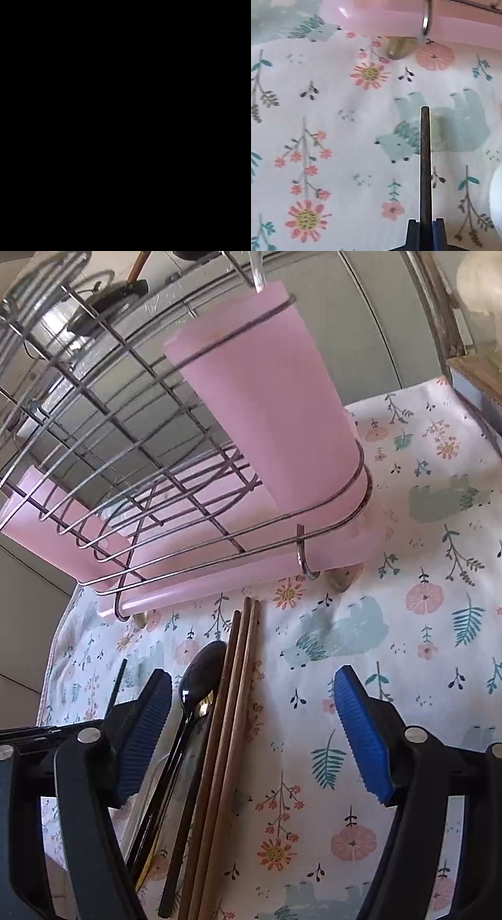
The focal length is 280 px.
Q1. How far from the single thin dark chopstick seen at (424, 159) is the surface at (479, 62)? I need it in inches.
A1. 3.1

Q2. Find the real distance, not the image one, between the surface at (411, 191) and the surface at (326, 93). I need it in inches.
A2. 2.7

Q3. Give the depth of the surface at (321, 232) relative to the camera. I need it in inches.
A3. 5.0

